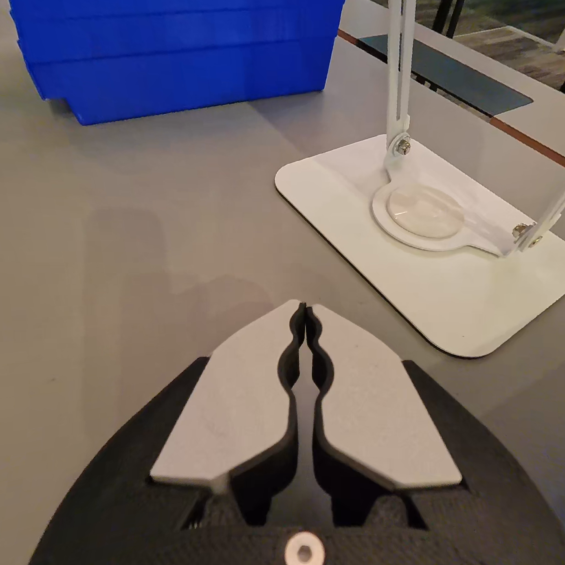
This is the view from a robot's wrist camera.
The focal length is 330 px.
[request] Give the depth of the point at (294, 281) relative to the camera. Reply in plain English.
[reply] Looks like 22.9 cm.
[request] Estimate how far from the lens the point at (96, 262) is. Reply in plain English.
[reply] Maybe 23.4 cm.
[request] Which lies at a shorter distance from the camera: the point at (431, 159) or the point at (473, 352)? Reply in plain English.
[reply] The point at (473, 352) is closer.
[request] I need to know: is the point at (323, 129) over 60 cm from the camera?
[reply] no
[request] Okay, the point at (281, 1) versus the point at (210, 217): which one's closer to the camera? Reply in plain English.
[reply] the point at (210, 217)
